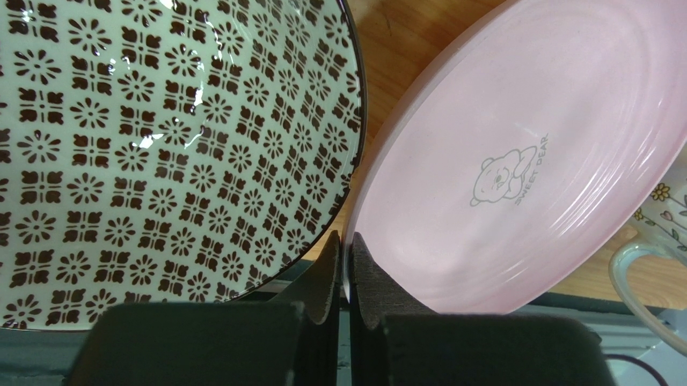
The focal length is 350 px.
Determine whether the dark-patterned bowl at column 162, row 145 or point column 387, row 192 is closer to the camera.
dark-patterned bowl at column 162, row 145
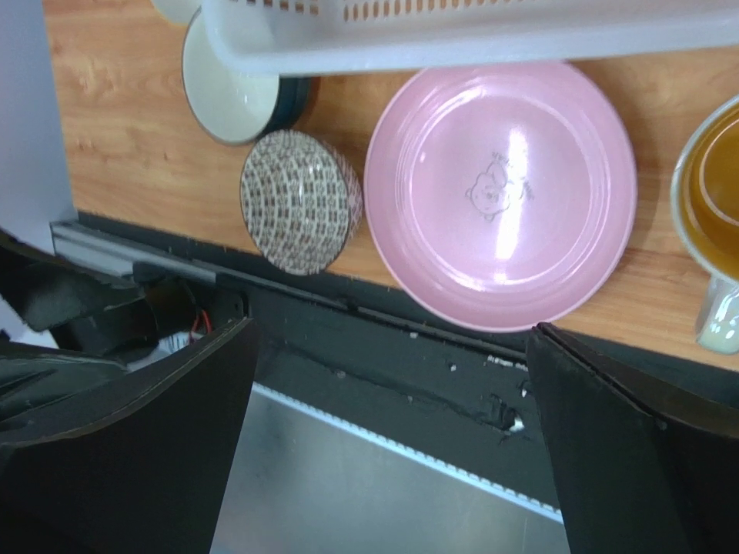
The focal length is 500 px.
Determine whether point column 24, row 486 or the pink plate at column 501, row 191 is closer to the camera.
point column 24, row 486
